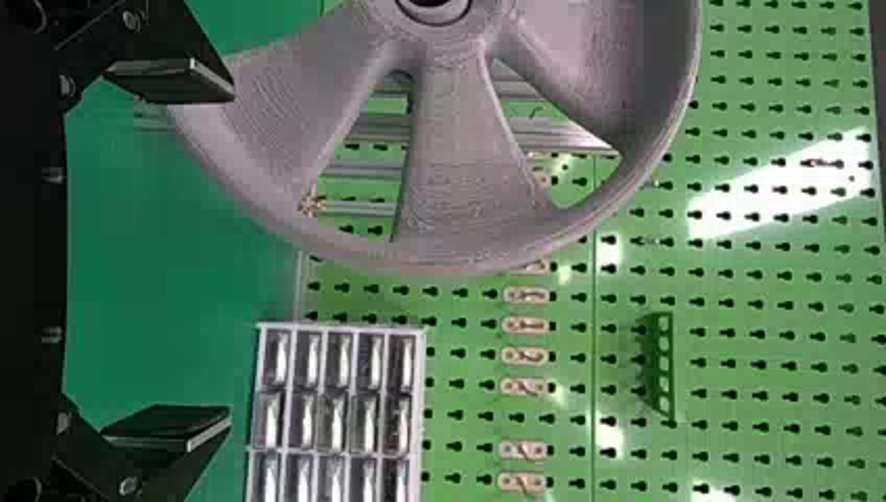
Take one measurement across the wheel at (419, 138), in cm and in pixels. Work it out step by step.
Actual size ≈ 22.9 cm
Endpoints: (184, 138), (671, 138)
Size in the image = 671 - 184 = 487 px
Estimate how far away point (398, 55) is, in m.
0.23
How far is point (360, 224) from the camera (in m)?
0.78
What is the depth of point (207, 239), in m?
0.49
